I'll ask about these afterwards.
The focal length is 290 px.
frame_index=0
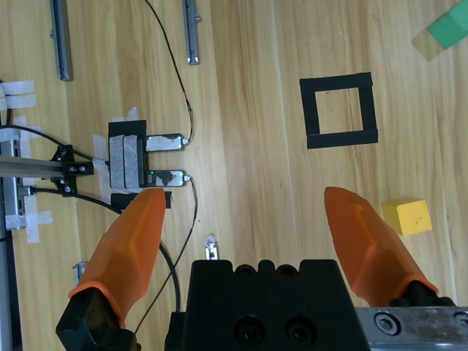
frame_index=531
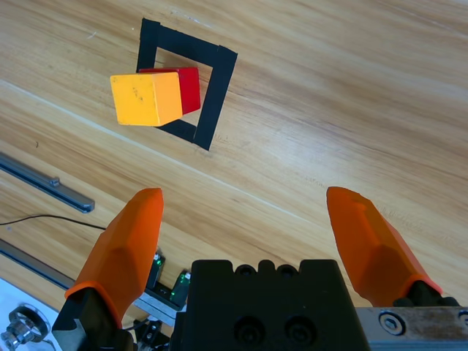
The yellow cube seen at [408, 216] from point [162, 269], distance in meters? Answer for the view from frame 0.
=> 0.343 meters
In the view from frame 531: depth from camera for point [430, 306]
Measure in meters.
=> 0.082 meters
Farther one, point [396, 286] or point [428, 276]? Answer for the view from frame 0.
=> point [428, 276]
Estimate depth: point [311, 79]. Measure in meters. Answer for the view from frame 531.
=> 0.251 meters
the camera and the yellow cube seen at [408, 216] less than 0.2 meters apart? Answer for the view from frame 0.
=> no
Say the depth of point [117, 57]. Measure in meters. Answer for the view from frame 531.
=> 0.301 meters
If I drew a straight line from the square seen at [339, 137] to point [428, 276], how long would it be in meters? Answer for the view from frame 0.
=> 0.239 meters
